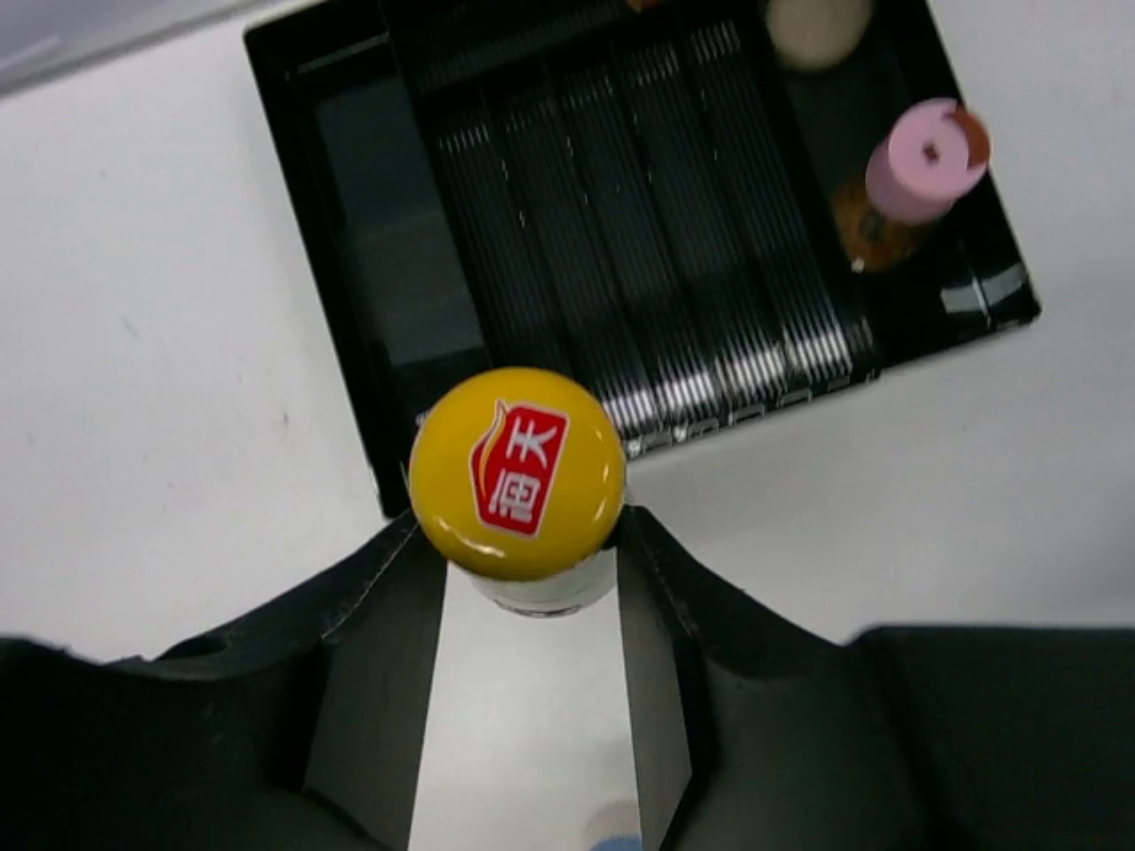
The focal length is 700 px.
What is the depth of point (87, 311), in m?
0.486
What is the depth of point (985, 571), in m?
0.422
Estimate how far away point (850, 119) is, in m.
0.433
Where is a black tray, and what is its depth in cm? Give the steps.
Position in the image: (577, 187)
Endpoints: (317, 277), (954, 88)
Size in pixels = sqrt((954 - 317)**2 + (277 - 88)**2) = 664 px
Physical size ~ 39.2 cm
Distance = focal length * physical size / size in pixels = 700 * 39.2 / 664 = 41.3 cm
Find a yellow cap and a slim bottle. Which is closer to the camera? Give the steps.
Yellow cap: pixel (518, 465), depth ~ 10.3 cm
Slim bottle: pixel (931, 160), depth ~ 32.8 cm
Depths: 10.3 < 32.8
Closer to the camera: yellow cap
